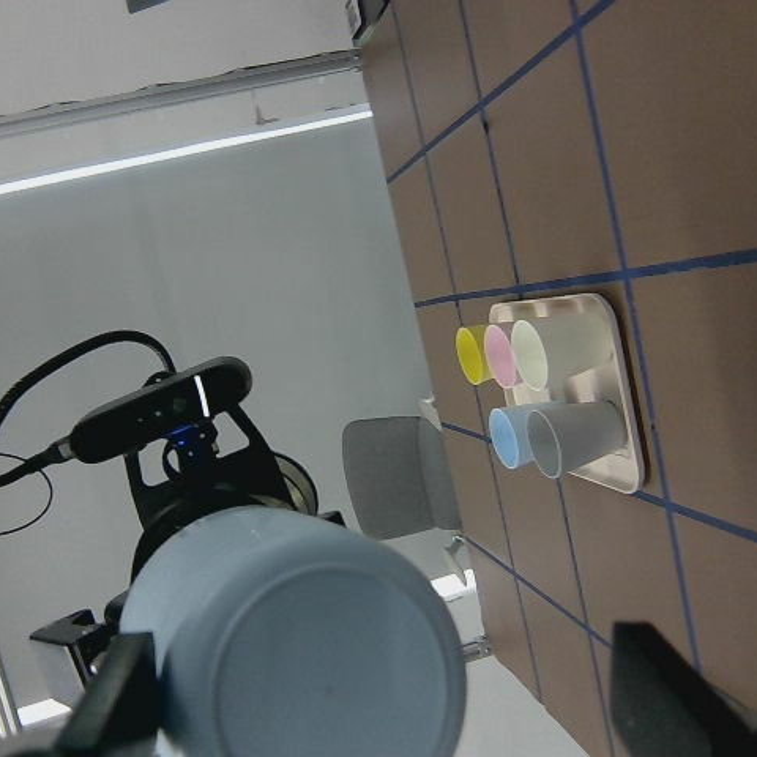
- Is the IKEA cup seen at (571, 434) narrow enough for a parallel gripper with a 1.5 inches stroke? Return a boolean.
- false
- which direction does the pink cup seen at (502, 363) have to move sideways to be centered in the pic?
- left
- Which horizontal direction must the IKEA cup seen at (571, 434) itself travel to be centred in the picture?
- left
